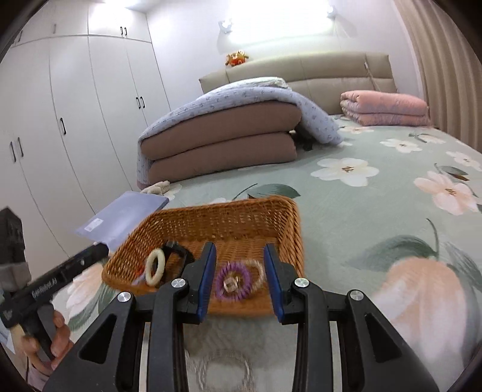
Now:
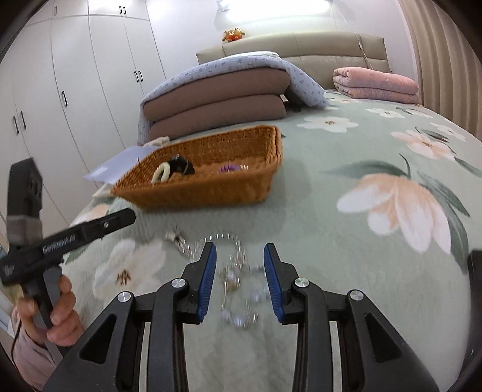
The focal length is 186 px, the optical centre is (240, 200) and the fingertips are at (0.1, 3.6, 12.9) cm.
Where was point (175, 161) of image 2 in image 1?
[170, 248]
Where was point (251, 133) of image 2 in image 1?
[262, 207]
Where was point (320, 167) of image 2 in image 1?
[344, 252]
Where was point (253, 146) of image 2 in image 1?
[264, 223]
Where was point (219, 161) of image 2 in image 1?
[224, 238]
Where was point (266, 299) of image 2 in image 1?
out of view
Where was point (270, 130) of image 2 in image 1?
[285, 206]
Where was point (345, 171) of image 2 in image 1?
[371, 261]
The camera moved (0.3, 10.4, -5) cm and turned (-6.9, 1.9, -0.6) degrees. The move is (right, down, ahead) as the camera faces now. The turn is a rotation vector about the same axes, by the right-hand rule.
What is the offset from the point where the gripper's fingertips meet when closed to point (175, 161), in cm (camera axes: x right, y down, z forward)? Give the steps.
Same point in image 1: (170, 248)
Lens distortion: too large to triangulate
Estimated depth: about 29.9 cm
Right of the camera: about -11.1 cm
Down from the camera: about -6.7 cm
Offset = (right, down, depth) - fingertips = (-11.1, -6.7, 29.9) - (0.1, 3.6, 12.9) = (-11.2, -10.3, 17.0) cm
Between the fingers? no
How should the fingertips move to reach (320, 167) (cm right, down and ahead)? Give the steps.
Same point in image 1: (344, 252)
Lens distortion: too large to triangulate
Estimated depth: about 28.6 cm
Right of the camera: about 13.5 cm
Down from the camera: about -5.6 cm
Offset = (right, down, depth) - fingertips = (13.5, -5.6, 28.6) - (0.1, 3.6, 12.9) = (13.4, -9.2, 15.7) cm
Between the fingers? no
